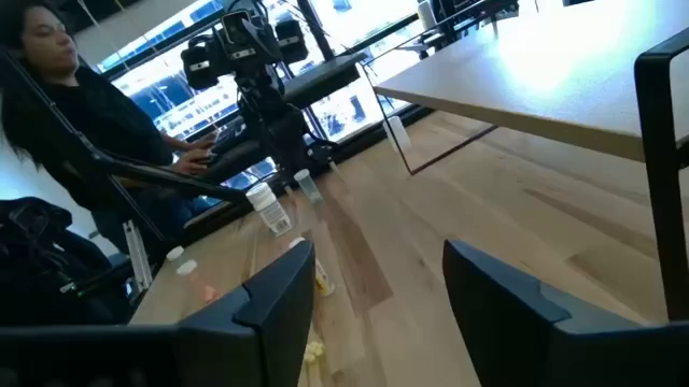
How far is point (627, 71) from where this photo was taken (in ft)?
0.588

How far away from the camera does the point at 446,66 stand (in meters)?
0.387

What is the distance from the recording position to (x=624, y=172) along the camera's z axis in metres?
0.337

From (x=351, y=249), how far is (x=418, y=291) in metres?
0.133

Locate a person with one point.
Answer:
[65,97]

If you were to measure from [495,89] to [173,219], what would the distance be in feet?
2.450

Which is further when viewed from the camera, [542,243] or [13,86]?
[13,86]

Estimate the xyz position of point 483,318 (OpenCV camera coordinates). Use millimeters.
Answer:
(31, 29, 81)

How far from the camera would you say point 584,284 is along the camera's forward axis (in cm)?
25.9

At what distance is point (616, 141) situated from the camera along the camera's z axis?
139 millimetres

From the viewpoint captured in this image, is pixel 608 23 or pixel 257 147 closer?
pixel 608 23

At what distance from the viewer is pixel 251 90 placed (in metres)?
0.607

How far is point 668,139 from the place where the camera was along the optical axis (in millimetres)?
119

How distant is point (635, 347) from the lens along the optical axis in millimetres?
44

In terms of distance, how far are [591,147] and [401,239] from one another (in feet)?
0.901

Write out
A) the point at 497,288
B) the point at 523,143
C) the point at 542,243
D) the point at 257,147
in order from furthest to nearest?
1. the point at 257,147
2. the point at 523,143
3. the point at 542,243
4. the point at 497,288

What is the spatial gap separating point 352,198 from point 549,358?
0.514m

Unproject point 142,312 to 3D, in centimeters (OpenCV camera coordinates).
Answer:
(-34.3, 19.3, 56.5)
